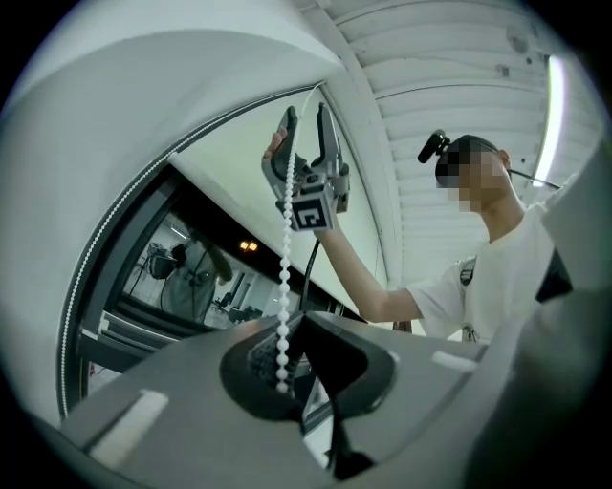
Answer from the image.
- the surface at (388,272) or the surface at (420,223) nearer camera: surface at (420,223)
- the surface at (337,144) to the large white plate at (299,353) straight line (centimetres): not found
